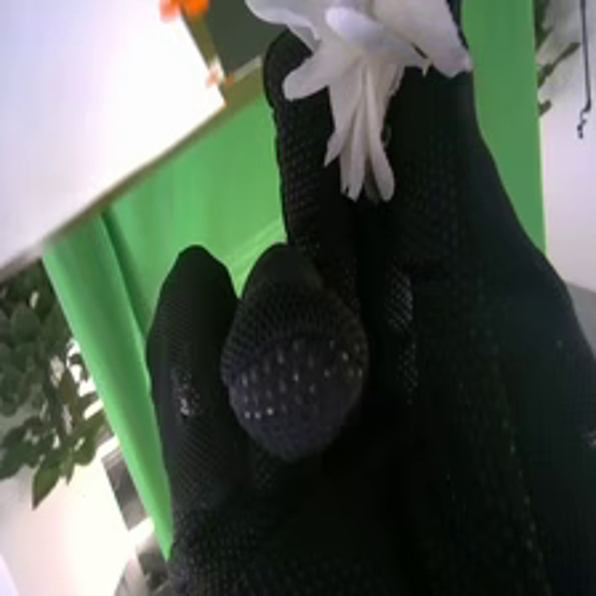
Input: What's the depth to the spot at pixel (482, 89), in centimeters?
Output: 105.7 cm.
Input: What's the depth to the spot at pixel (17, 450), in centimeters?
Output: 217.5 cm.
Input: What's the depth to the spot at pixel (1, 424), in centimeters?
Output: 210.8 cm.
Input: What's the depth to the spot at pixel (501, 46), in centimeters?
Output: 101.1 cm.
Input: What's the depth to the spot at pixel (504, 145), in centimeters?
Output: 105.8 cm.
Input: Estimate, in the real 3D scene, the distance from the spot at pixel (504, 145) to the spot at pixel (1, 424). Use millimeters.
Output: 3129 mm.
